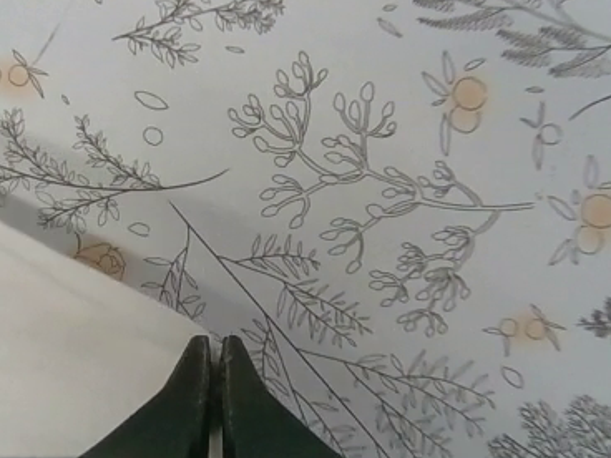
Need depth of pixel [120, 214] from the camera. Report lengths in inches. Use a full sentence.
In camera coordinates, pixel [120, 214] has a depth of 8.2 inches.

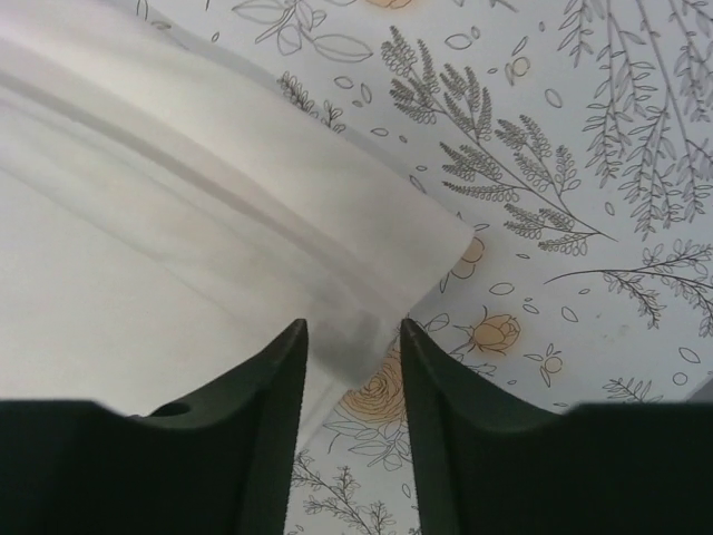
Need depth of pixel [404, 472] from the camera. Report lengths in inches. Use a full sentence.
In camera coordinates, pixel [404, 472] has a depth of 8.1 inches.

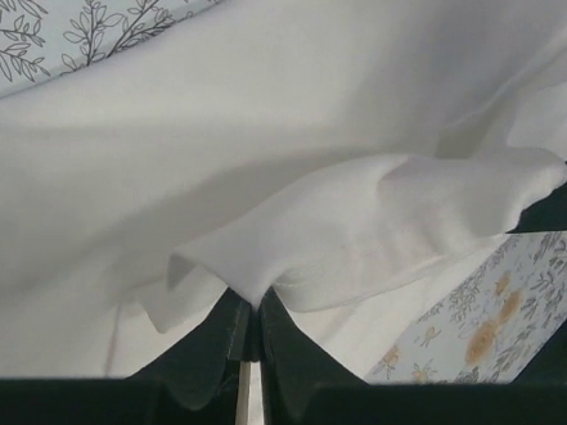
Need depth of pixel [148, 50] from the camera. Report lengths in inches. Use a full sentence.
In camera coordinates, pixel [148, 50] has a depth of 6.7 inches.

